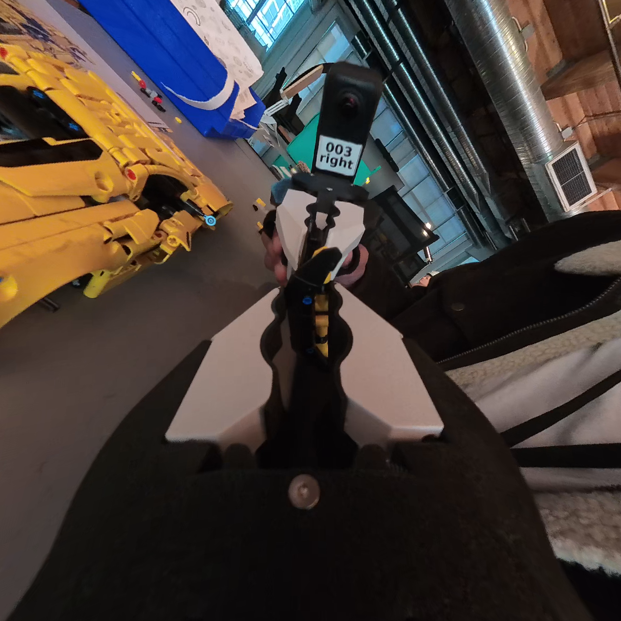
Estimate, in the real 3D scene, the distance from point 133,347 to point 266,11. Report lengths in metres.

It comes to 7.301m.

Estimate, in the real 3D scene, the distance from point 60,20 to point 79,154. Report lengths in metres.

It comes to 0.383m.

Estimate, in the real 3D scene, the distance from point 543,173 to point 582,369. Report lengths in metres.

It comes to 4.113m.

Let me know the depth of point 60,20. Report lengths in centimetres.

Estimated at 30.8cm.

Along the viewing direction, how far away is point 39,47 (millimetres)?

241mm, roughly.

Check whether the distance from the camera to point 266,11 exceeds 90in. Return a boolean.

true

